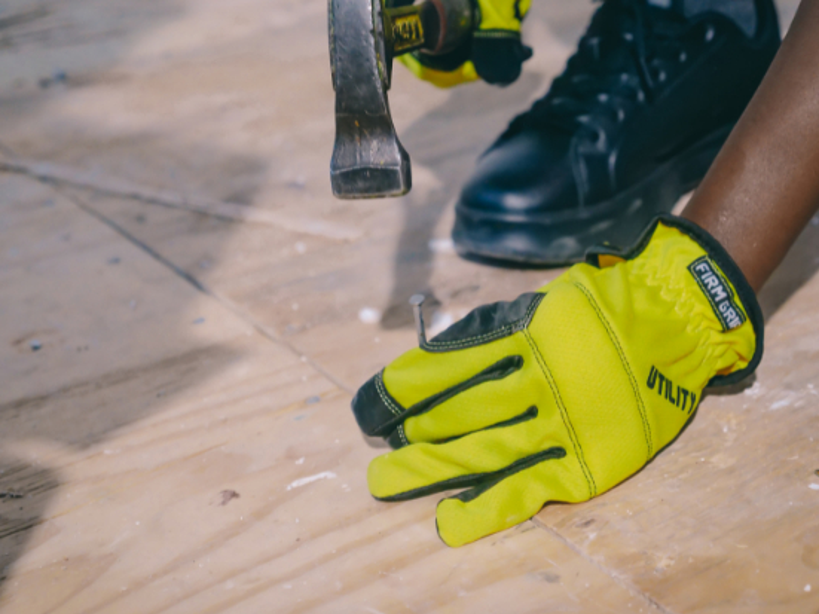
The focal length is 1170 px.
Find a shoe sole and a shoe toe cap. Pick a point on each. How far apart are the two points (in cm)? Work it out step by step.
Shoe sole: pixel (583, 223), depth ≈ 80.7 cm
Shoe toe cap: pixel (523, 176), depth ≈ 80.0 cm
Difference across the image ≈ 5.2 cm
Depth difference = 80.7 - 80.0 = 0.7 cm
Distance = sqrt(difference across the image^2 + depth difference^2) = sqrt(5.2^2 + 0.7^2) = 5.2 cm
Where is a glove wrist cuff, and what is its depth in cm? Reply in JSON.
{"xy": [718, 262], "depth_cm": 62.8}
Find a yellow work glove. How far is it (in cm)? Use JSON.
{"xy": [561, 384], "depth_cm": 59.4}
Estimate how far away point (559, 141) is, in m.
0.818
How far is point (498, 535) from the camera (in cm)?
59.1
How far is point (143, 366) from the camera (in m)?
0.734
